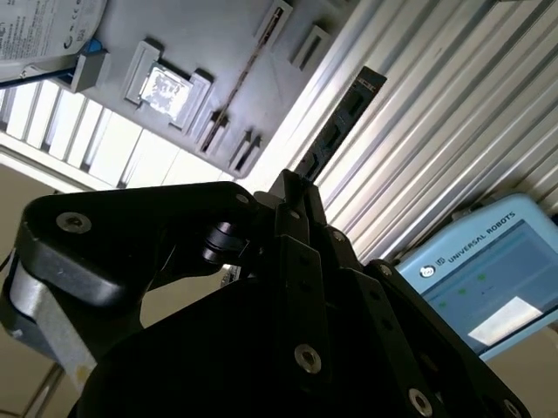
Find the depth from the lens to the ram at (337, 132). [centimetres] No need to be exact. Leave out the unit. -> 15
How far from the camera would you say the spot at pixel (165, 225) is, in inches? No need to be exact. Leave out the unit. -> 3
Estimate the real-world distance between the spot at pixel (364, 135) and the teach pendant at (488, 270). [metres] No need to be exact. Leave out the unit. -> 0.21
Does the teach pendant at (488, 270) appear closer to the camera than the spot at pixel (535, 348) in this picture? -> yes
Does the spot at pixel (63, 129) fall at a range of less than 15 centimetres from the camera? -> no
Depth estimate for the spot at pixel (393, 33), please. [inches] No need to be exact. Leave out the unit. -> 12
